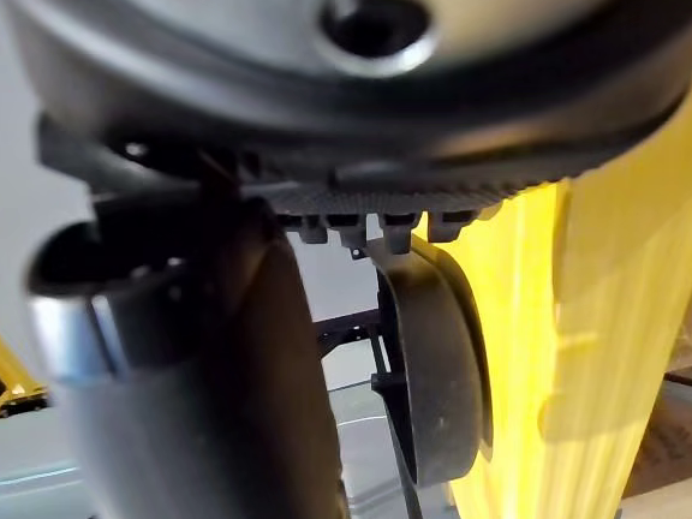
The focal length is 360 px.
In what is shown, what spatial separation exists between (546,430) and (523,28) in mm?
147

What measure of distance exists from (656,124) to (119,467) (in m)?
0.09

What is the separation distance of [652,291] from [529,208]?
0.05 meters

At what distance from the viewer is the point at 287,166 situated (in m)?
0.06

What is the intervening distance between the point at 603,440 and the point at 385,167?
159 mm

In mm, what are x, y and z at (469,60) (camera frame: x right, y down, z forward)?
(15, -25, 47)

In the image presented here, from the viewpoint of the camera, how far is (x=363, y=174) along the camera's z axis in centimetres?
6.6

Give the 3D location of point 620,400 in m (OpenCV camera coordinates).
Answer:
(0.104, 0.054, 0.136)

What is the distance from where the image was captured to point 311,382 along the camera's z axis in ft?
0.20

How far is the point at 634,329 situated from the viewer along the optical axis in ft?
0.40

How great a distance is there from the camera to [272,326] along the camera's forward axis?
0.05 m

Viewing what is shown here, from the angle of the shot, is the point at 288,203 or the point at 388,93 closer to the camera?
the point at 388,93

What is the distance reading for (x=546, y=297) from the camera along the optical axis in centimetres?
12.0

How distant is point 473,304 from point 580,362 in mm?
64

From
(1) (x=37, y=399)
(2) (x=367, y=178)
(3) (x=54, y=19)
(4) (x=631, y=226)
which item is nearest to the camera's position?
(3) (x=54, y=19)

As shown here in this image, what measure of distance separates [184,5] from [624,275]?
0.420 feet

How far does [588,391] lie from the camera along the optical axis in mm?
133

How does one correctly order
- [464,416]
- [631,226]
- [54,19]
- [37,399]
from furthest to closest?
[37,399] → [464,416] → [631,226] → [54,19]

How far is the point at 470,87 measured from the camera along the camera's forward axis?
0.158 feet

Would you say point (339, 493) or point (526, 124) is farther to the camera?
point (339, 493)

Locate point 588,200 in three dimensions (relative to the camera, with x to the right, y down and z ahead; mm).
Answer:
(65, -16, 100)

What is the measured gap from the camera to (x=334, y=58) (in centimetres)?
4.7

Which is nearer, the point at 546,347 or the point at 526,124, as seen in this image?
the point at 526,124
